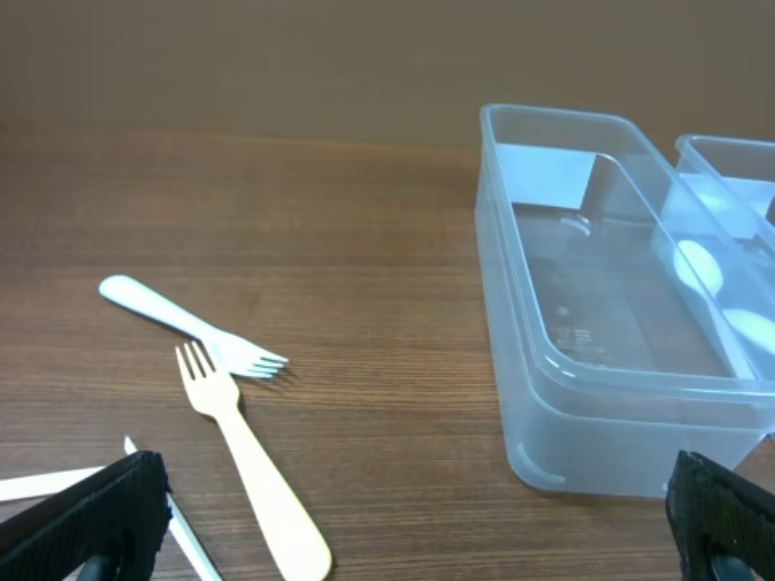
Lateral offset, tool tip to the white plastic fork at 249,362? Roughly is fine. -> 10 centimeters to the left
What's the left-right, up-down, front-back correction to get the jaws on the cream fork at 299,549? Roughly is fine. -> 5 centimeters to the left, 14 centimeters down, 9 centimeters forward
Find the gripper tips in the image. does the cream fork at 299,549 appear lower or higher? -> lower
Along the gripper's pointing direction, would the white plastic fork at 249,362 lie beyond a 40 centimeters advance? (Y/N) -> N
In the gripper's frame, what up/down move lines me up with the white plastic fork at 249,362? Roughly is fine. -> 11 centimeters down
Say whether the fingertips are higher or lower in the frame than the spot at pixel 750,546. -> higher
